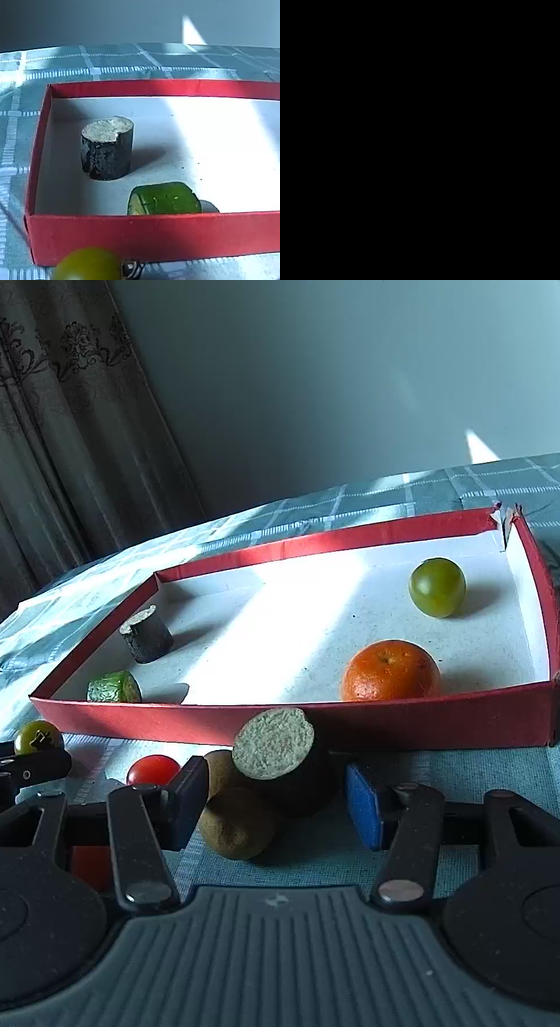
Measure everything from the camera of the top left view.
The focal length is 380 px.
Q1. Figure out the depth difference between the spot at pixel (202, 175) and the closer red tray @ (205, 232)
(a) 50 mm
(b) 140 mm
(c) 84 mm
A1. c

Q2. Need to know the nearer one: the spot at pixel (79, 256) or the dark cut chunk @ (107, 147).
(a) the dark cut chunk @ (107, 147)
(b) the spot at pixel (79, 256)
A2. b

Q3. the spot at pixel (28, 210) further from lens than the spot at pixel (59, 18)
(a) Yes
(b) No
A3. b

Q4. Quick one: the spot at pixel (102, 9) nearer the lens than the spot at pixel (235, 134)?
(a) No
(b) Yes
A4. a

